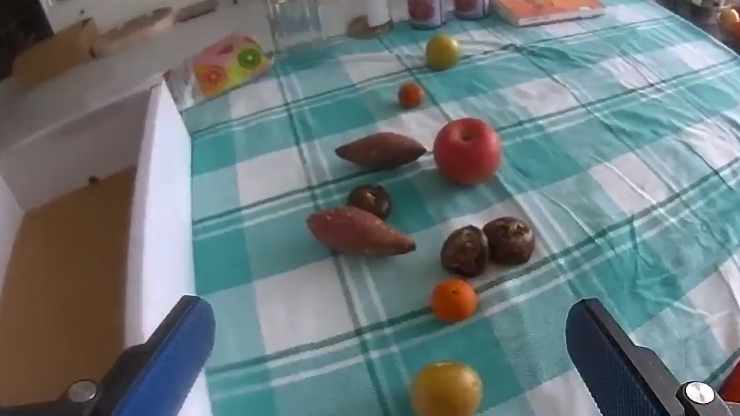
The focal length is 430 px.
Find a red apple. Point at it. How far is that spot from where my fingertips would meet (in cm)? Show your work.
Where the fingertips would meet: at (386, 289), depth ~ 13.1 cm
Red apple: at (467, 149), depth ~ 38.2 cm
Forward = object depth - fingertip depth = 38.2 - 13.1 = 25.1 cm
Right of the fingertips ~ 7.3 cm
Down from the fingertips ~ -6.1 cm
Total distance = sqrt(forward**2 + right**2 + down**2) = sqrt(25.1**2 + 7.3**2 + (-6.1)**2) = 26.8 cm
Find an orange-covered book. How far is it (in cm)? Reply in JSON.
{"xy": [525, 3], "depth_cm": 66.4}
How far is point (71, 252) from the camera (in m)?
0.387
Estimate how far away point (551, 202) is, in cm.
39.0
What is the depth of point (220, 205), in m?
0.428
